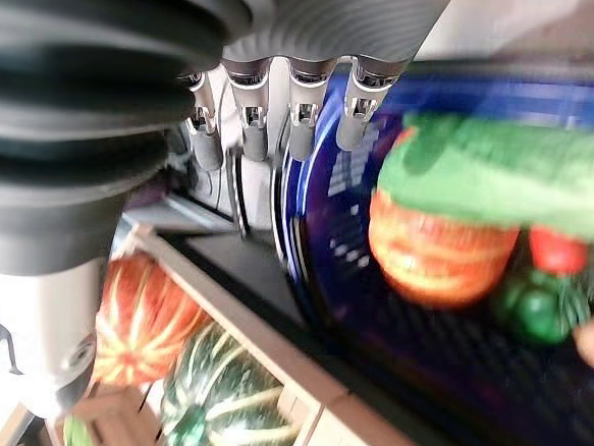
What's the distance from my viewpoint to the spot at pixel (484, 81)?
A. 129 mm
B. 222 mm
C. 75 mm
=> B. 222 mm
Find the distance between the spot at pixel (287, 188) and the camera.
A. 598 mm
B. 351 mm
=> B. 351 mm
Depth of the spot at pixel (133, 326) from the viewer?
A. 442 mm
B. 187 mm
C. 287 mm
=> A. 442 mm
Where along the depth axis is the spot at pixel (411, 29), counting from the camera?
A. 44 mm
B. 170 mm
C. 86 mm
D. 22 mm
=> C. 86 mm
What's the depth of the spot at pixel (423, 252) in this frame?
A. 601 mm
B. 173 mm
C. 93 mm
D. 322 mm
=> D. 322 mm
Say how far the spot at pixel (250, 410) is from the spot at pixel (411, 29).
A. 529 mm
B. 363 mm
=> B. 363 mm
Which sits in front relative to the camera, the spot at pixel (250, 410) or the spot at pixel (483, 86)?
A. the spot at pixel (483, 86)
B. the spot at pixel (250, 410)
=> A. the spot at pixel (483, 86)
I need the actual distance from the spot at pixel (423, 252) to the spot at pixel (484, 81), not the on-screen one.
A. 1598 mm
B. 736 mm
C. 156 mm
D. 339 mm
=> C. 156 mm
